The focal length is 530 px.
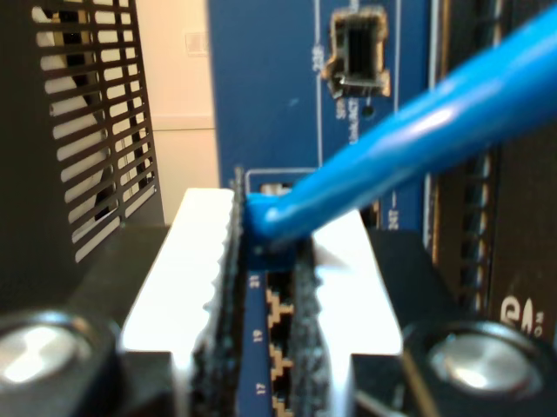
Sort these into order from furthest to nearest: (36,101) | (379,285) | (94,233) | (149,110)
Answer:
(149,110) → (94,233) → (36,101) → (379,285)

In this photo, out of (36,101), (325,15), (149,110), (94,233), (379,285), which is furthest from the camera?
(149,110)

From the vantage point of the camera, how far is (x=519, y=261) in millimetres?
104

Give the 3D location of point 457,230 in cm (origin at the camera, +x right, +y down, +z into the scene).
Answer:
(3.4, 0.5, 10.5)

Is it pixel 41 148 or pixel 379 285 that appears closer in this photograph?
pixel 379 285

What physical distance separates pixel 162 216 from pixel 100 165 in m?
0.142

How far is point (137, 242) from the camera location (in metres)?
0.091

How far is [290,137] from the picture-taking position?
0.110m

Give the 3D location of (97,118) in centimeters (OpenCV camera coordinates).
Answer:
(-14.0, -6.6, 40.0)

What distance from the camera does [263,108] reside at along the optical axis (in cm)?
10.9

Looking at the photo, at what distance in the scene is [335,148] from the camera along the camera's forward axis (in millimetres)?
110

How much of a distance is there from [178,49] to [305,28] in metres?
2.509

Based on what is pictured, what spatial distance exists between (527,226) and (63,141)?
1.032ft

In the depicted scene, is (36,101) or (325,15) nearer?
(325,15)

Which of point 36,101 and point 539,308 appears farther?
point 36,101

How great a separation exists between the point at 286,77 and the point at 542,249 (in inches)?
2.35

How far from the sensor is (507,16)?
3.64 inches

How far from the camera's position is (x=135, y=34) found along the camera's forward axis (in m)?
0.493

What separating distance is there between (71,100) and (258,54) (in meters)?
0.294

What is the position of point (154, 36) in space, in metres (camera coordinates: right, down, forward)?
(-0.606, -0.790, 2.479)

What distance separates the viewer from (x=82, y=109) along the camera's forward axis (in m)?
0.376

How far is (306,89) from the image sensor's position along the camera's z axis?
107 millimetres

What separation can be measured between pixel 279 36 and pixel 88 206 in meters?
0.311
